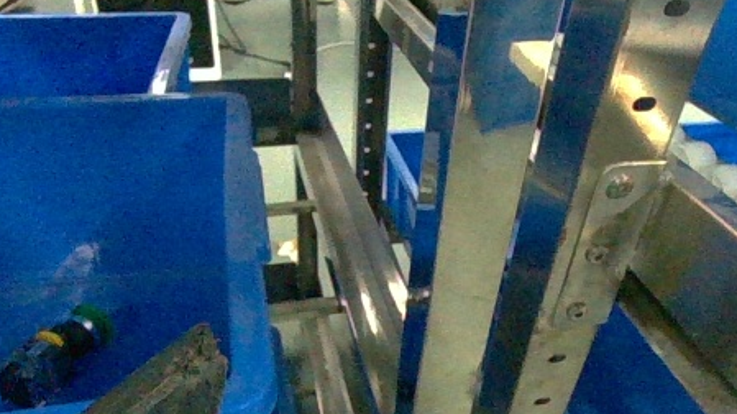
the steel shelf post left or right of hand = right
forward gap from the jaw tips along the approach axis to the steel shelf post (inches) = 9.1
